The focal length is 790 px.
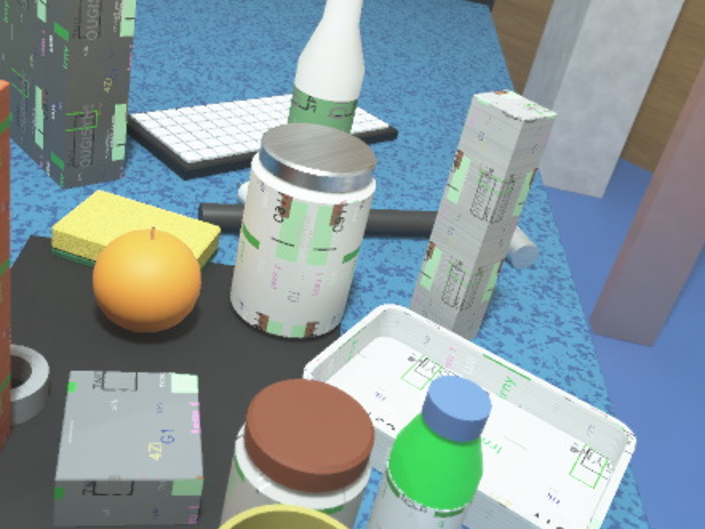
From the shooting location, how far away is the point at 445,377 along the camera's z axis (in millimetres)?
379

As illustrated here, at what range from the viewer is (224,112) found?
2.834ft

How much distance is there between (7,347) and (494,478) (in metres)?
0.30

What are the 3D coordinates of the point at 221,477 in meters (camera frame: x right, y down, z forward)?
(-0.076, 0.122, 0.457)

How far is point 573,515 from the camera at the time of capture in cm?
49.0

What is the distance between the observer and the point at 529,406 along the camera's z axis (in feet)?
1.84

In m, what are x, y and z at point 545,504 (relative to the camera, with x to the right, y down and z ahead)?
(0.117, 0.145, 0.493)

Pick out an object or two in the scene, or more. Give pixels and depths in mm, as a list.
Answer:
- box (130, 449): 412 mm
- tray (520, 437): 539 mm
- keyboard (226, 133): 818 mm

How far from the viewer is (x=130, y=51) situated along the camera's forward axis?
2.161 feet

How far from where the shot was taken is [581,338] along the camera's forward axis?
0.67 metres

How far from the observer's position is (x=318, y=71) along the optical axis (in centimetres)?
67.2

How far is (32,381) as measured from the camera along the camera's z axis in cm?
46.0
